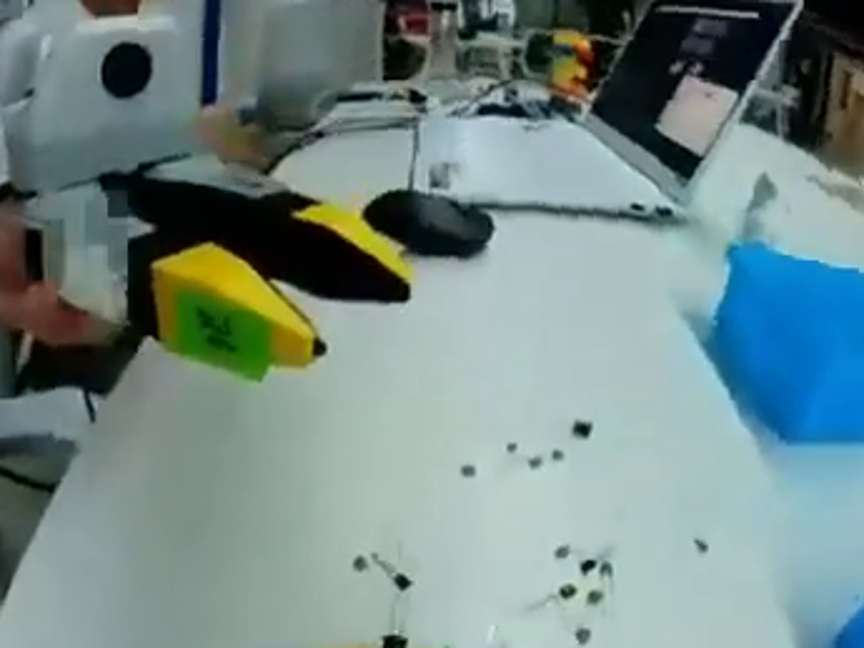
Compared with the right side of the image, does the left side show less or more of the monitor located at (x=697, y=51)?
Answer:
less
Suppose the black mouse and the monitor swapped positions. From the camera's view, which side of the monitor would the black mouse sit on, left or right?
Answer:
right
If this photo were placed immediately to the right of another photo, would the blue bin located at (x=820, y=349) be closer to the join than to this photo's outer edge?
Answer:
no
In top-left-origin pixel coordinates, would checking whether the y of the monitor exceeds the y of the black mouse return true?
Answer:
no
